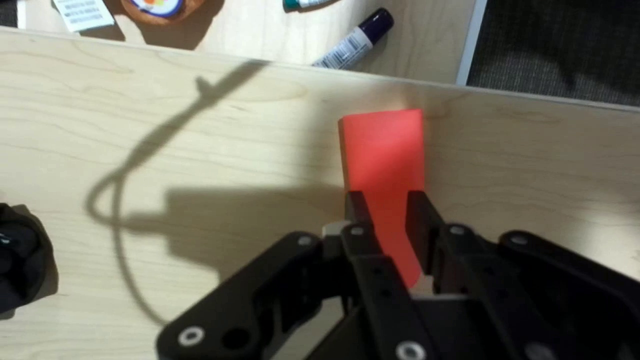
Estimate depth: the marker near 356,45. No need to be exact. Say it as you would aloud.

twenty-six centimetres

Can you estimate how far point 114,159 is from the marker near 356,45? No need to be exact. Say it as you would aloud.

seventeen centimetres

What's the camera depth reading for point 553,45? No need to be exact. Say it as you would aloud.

ninety-two centimetres

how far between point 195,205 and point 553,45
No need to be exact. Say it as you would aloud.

one hundred two centimetres

